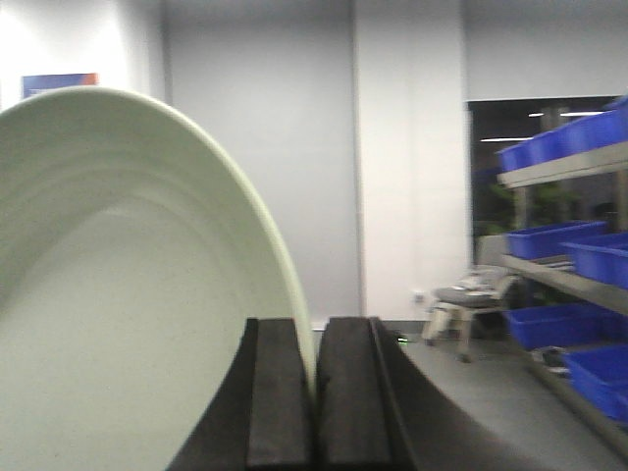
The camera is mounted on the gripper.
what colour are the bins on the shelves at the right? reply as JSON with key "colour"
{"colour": "blue"}

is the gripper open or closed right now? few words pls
closed, or nearly so

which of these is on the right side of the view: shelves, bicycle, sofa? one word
shelves

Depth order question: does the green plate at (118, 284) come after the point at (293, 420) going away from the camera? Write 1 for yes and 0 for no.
1

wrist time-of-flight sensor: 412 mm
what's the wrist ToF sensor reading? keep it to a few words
412 mm

